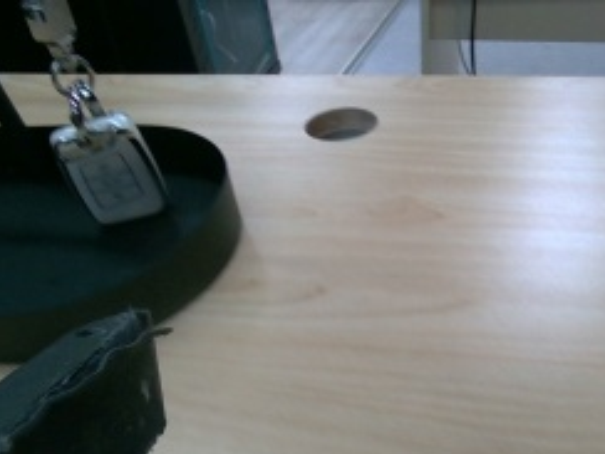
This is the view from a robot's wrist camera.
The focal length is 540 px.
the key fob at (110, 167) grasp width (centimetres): 4.0
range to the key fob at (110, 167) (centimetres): 26.3
